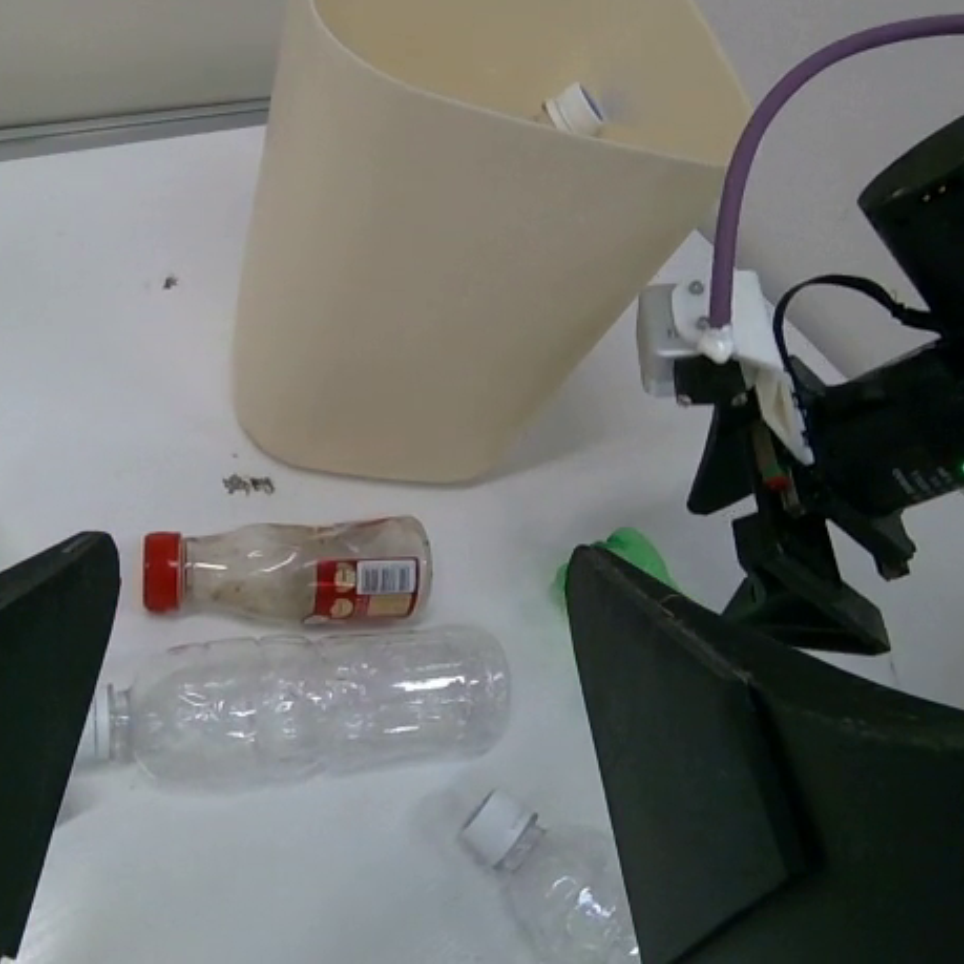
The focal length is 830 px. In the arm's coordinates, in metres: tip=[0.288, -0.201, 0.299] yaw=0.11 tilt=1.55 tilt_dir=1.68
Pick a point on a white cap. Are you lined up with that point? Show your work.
White cap: at (500, 822)
Going straight down, the gripper lands at: (172, 883)
Offset right in the picture ~ 0.142 m
Offset up in the picture ~ 0.029 m
Picture right, in the arm's axes = (cos(yaw), sin(yaw)) = (cos(0.11), sin(0.11)) = (0.994, 0.110)
Picture up, in the arm's axes = (-sin(yaw), cos(yaw)) = (-0.110, 0.994)
Move = offset right * picture right + offset up * picture up = 0.142 * (0.994, 0.110) + 0.029 * (-0.110, 0.994) = (0.138, 0.044) m
Goal = tip + move = (0.288, -0.201) + (0.138, 0.044) = (0.426, -0.157) m
Length of the move = sqrt(0.138**2 + 0.044**2) = 0.145 m
Lined up (within 0.02 m)? 0.145 >= 0.02, so no
